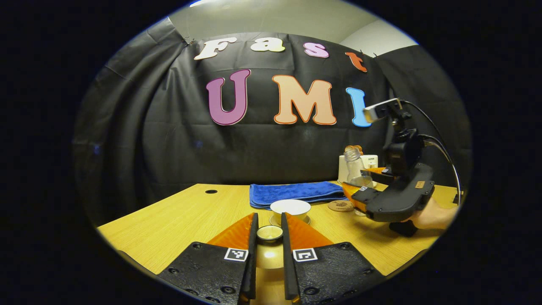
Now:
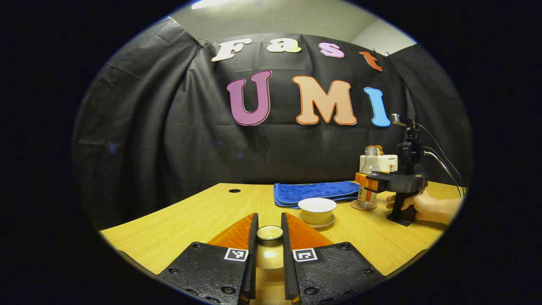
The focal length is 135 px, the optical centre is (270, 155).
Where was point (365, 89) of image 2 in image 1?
[346, 89]
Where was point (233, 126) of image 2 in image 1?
[210, 125]
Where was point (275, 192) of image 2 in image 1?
[251, 193]
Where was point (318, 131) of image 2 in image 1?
[296, 131]
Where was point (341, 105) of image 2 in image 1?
[320, 105]
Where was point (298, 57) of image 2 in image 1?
[280, 57]
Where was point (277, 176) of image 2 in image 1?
[254, 177]
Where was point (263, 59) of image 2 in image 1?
[245, 58]
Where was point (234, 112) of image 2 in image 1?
[212, 112]
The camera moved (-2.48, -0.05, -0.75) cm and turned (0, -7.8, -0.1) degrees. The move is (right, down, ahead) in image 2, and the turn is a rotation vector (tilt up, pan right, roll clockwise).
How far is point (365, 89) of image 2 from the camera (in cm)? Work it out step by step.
Same point in image 1: (346, 89)
Lens distortion: too large to triangulate
Estimated depth: about 60.4 cm
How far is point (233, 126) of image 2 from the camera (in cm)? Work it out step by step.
Same point in image 1: (210, 125)
Lens distortion: too large to triangulate
Estimated depth: about 67.5 cm
